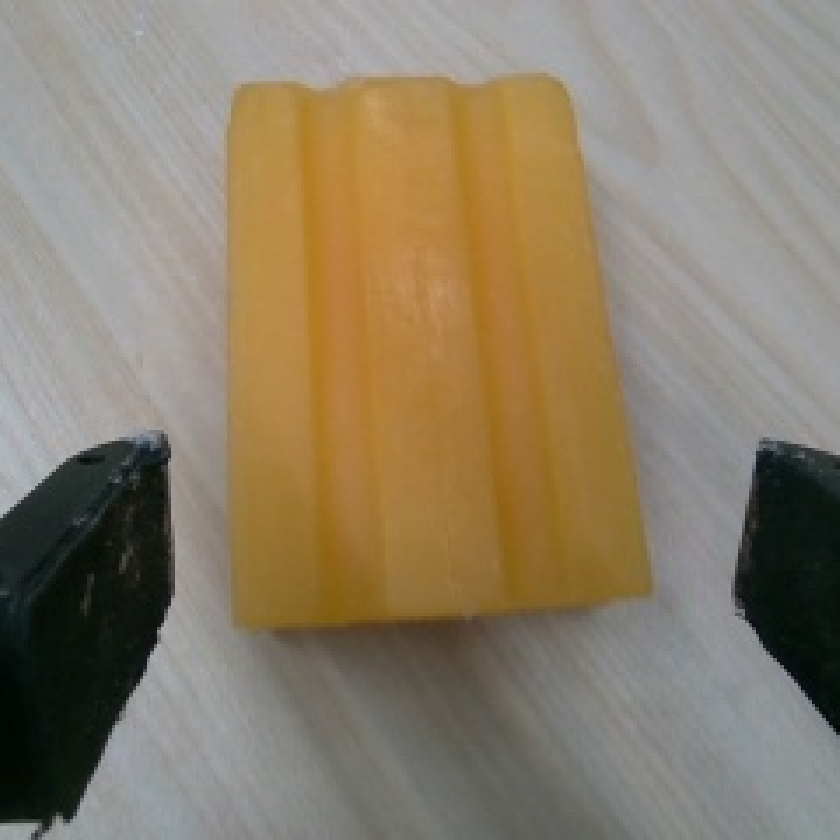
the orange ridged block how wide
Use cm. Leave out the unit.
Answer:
7.0
